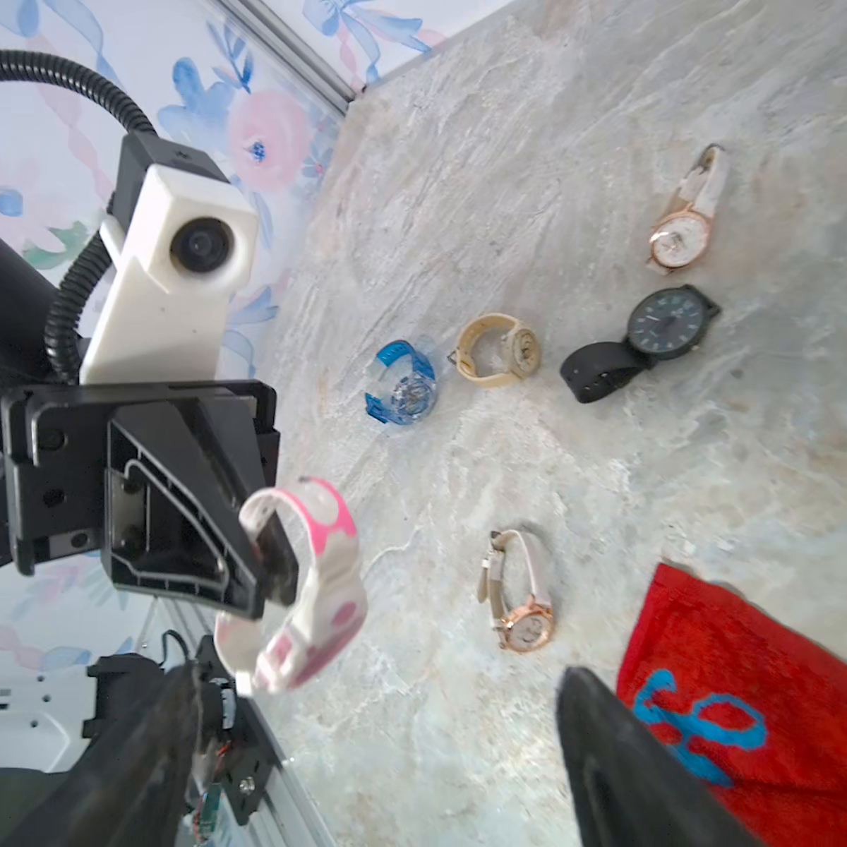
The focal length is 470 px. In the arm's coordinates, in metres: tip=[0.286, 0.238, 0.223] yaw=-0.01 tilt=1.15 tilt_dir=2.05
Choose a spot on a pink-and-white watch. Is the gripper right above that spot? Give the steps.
Pink-and-white watch: at (306, 593)
Going straight down, the gripper lands at: (704, 691)
Gap right in the picture ≈ -0.023 m
Gap up in the picture ≈ 0.020 m
Picture right, in the arm's axes = (cos(yaw), sin(yaw)) = (cos(-0.01), sin(-0.01)) = (1.000, -0.010)
Picture up, in the arm's axes = (-sin(yaw), cos(yaw)) = (0.010, 1.000)
Move = gap right × picture right + gap up × picture up = -0.023 × (1.000, -0.010) + 0.020 × (0.010, 1.000) = (-0.023, 0.020) m
Goal = tip + move = (0.286, 0.238) + (-0.023, 0.020) = (0.263, 0.258) m
Distance to move = √((-0.023)² + 0.020²) = 0.030 m
Lined up (within 0.02 m)? 0.030 ≥ 0.02, so no
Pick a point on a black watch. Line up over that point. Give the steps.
Black watch: at (665, 322)
Going straight down, the gripper lands at: (704, 691)
Gap right in the picture ≈ 0.027 m (measured parallel to the ground, though from here the point appears left of the landing spot)
Gap up in the picture ≈ 0.174 m
Picture right, in the arm's axes = (cos(yaw), sin(yaw)) = (cos(-0.01), sin(-0.01)) = (1.000, -0.010)
Picture up, in the arm's axes = (-sin(yaw), cos(yaw)) = (0.010, 1.000)
Move = gap right × picture right + gap up × picture up = 0.027 × (1.000, -0.010) + 0.174 × (0.010, 1.000) = (0.029, 0.174) m
Goal = tip + move = (0.286, 0.238) + (0.029, 0.174) = (0.315, 0.412) m
Distance to move = √(0.029² + 0.174²) = 0.176 m
Lined up to begin with (within 0.02 m)? 0.176 ≥ 0.02, so no
